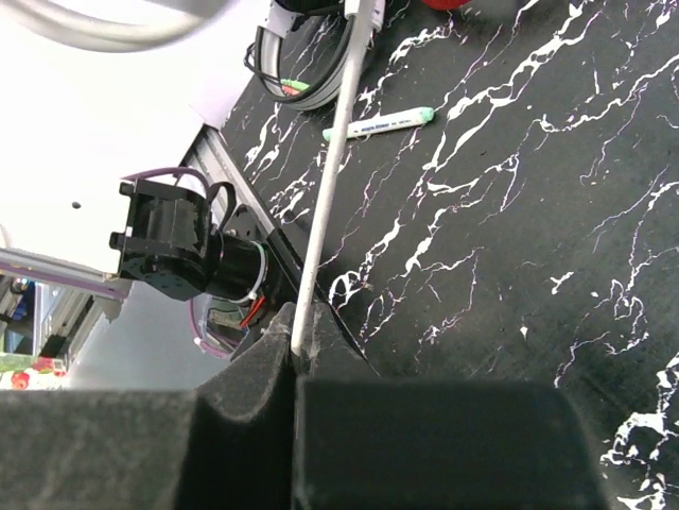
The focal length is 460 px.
1. The surface at (x=541, y=337) from the surface at (x=403, y=294), distance? Reply in plain English.
From the surface at (x=541, y=337) to the surface at (x=403, y=294) it is 0.104 meters.
2. Would the surface at (x=321, y=68) be more than 0.24 meters from the camera in this shot?
yes
3. Where along the depth axis is the surface at (x=291, y=232), counting from the camera? Reply in plain English.
From the lens, the surface at (x=291, y=232) is about 0.457 meters away.
4. What's the distance to the surface at (x=407, y=327) from the camera position? Reply in plain English.
The distance between the lens and the surface at (x=407, y=327) is 0.329 meters.
5. how far the surface at (x=291, y=232) from the surface at (x=321, y=68)
Reply in plain English.
In the real scene, the surface at (x=291, y=232) and the surface at (x=321, y=68) are separated by 0.193 meters, point to point.
6. Where along the depth axis is the surface at (x=541, y=337), counting from the camera? Reply in plain English.
The depth of the surface at (x=541, y=337) is 0.264 meters.
7. Compared with the surface at (x=52, y=261), is the surface at (x=320, y=130) closer to the camera?
yes
